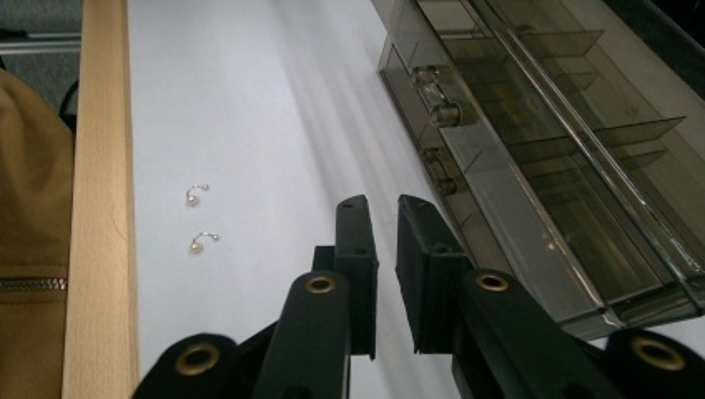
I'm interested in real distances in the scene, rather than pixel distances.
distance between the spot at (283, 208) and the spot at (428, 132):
11.0 cm.
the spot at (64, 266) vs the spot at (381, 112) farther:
The spot at (381, 112).
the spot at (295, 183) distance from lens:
23.4 cm.
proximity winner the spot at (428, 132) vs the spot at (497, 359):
The spot at (497, 359).
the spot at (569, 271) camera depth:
15.7 cm.
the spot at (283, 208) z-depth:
22.4 cm.
